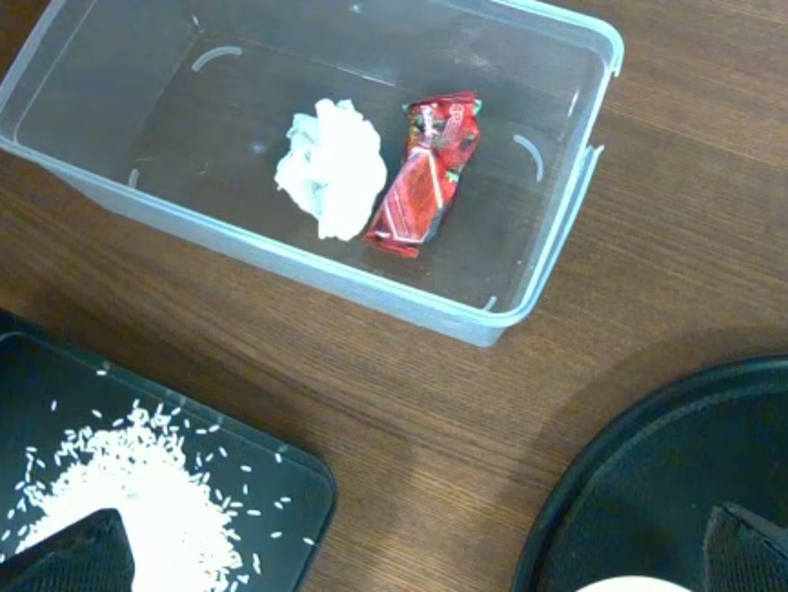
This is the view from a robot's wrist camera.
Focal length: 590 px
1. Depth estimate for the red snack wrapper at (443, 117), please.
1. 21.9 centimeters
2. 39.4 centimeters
2. 39.4 centimeters
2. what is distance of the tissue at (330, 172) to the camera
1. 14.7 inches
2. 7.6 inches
1. 14.7 inches
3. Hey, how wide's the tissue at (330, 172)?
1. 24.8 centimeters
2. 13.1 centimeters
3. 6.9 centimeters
3. 6.9 centimeters
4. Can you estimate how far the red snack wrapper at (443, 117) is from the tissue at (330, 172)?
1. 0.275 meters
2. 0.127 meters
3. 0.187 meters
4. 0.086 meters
4. 0.086 meters
